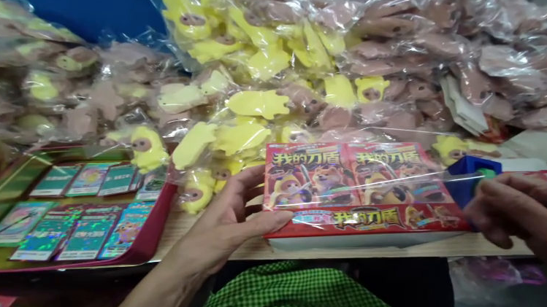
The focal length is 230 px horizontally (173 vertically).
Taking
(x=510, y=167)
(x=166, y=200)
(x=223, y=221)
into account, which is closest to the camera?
(x=223, y=221)

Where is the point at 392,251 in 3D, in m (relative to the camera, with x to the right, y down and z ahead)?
(0.182, 0.200, 0.322)

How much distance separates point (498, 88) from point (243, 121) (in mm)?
512

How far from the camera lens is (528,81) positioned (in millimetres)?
406

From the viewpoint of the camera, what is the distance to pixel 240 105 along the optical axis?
40.2cm

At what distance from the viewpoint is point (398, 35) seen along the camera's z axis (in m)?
0.439

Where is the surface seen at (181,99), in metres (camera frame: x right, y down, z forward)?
(-0.161, -0.125, 0.435)

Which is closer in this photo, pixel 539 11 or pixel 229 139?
pixel 229 139

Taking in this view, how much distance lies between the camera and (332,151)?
0.947 ft

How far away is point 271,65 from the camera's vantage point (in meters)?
0.434

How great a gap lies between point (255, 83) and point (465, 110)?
0.391 meters

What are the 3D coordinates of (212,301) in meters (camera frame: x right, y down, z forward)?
(-0.108, 0.349, 0.392)

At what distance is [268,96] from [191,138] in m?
0.159

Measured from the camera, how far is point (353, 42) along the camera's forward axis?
0.491 m

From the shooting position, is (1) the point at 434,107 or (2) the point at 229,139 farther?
(1) the point at 434,107

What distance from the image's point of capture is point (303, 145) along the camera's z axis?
0.299m

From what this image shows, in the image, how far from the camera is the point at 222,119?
45.8 centimetres

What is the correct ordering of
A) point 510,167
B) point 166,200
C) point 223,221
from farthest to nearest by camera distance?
point 510,167
point 166,200
point 223,221

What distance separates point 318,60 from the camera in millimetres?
425

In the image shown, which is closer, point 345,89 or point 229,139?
point 229,139

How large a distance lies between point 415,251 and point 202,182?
0.377m

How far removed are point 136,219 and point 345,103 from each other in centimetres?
46.4

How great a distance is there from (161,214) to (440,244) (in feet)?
1.412
